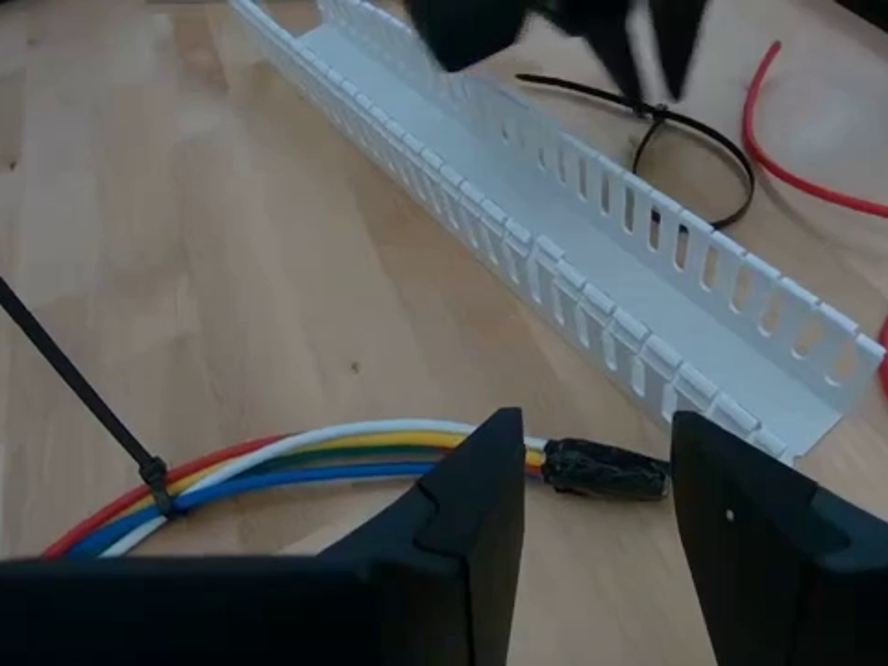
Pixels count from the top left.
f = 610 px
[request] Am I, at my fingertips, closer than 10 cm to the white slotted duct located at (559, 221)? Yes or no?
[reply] No.
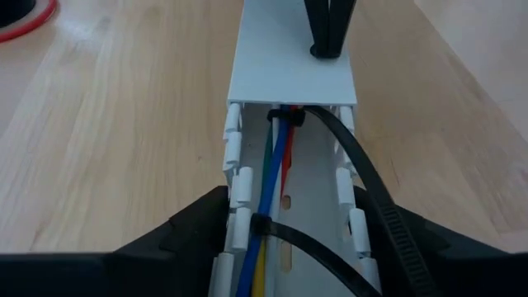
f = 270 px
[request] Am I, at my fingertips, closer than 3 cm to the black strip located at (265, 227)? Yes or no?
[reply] Yes.
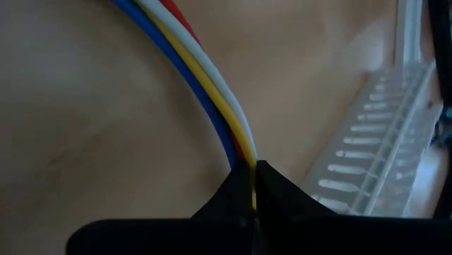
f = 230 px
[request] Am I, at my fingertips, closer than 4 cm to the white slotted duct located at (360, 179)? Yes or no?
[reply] No.
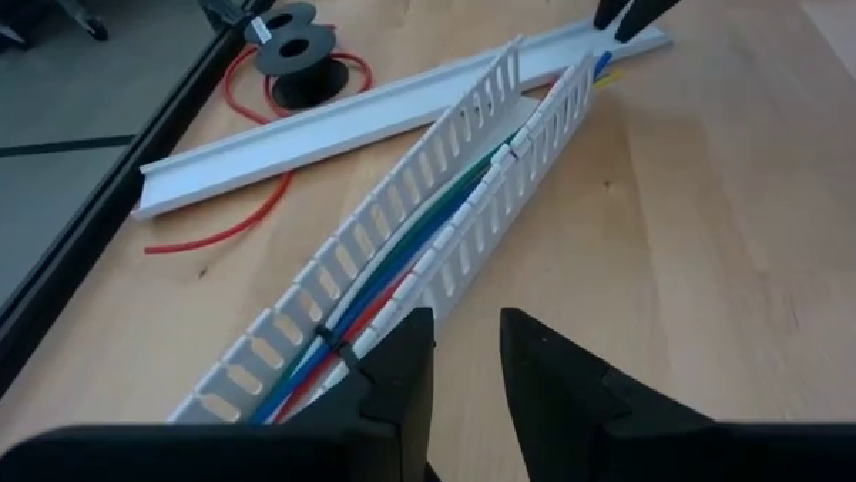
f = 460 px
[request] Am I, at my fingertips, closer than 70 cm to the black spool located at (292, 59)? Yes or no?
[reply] Yes.
